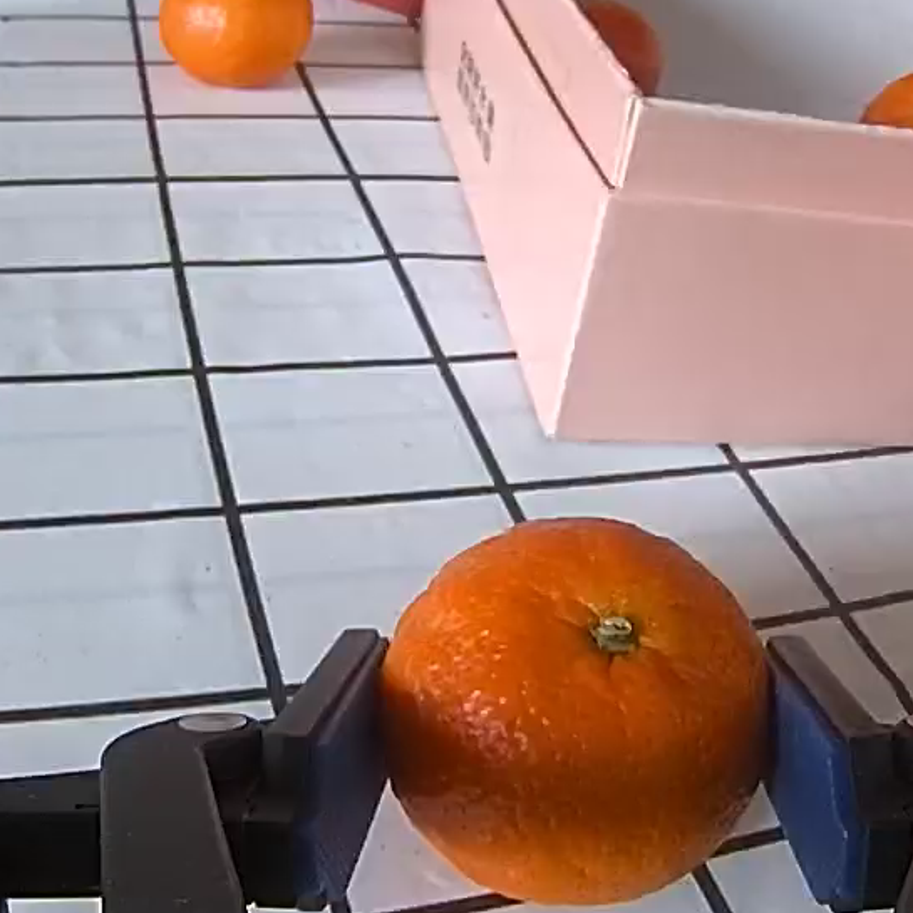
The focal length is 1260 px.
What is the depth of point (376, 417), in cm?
22.6
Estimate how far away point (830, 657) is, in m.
0.197
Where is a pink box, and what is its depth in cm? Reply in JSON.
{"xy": [724, 257], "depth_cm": 21.5}
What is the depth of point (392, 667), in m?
0.131
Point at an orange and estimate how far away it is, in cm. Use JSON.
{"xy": [575, 680], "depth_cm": 12.5}
